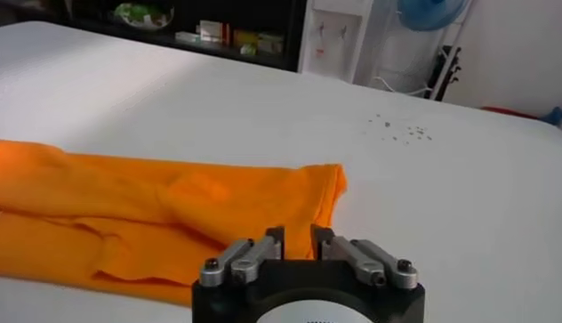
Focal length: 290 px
Compute the depth of the T-shirt near (x=175, y=206) in camera coordinates. Answer in a sentence.
Answer:
The camera's distance to the T-shirt near (x=175, y=206) comes out to 28.0 cm.
what is distance between the T-shirt near (x=175, y=206) and the surface at (x=75, y=72)
Use a full sentence.
Answer:
The direct distance between the T-shirt near (x=175, y=206) and the surface at (x=75, y=72) works out to 42.2 cm.
How far does the surface at (x=333, y=51) sit from the surface at (x=14, y=232)? Use a full sentence.
Answer:
Measured in 3D, the distance from the surface at (x=14, y=232) to the surface at (x=333, y=51) is 147.0 cm.
Depth of the surface at (x=75, y=72) from the viewer? Use a full sentence.
Answer:
The surface at (x=75, y=72) has a depth from the camera of 52.9 cm.
Seen from the camera, which is farther off, the surface at (x=301, y=201) or the surface at (x=106, y=19)? Use a full sentence.
Answer:
Between the surface at (x=301, y=201) and the surface at (x=106, y=19), the greater distance from the camera belongs to the surface at (x=106, y=19).
Quick one: the surface at (x=80, y=254) nearer the lens than the surface at (x=333, y=51)?
Answer:
yes
